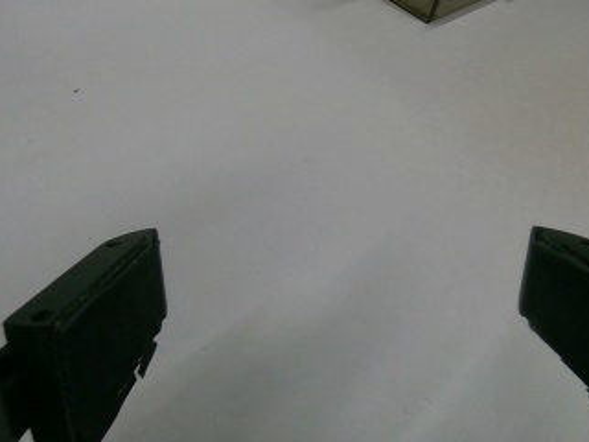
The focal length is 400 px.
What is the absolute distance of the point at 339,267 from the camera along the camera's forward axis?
0.148 meters

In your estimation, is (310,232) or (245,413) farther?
(310,232)

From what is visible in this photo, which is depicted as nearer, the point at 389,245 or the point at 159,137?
the point at 389,245

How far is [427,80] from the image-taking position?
236 millimetres

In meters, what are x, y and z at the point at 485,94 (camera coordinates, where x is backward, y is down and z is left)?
(-0.230, -0.074, -0.111)

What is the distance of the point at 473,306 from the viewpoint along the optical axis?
14.2cm

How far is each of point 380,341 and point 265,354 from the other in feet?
0.124

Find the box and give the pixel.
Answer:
[438, 10]

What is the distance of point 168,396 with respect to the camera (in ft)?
0.379

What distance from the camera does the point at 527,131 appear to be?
0.694 feet

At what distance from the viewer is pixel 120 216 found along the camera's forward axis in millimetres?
155

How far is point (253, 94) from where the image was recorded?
21.2 centimetres

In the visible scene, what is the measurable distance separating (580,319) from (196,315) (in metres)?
0.105

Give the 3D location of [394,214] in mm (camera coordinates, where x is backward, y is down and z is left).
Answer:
(-167, -3, -42)

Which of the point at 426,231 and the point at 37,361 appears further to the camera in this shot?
the point at 426,231

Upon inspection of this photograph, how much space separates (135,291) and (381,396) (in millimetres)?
82

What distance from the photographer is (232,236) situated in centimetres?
15.3

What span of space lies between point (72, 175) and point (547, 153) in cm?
22.5
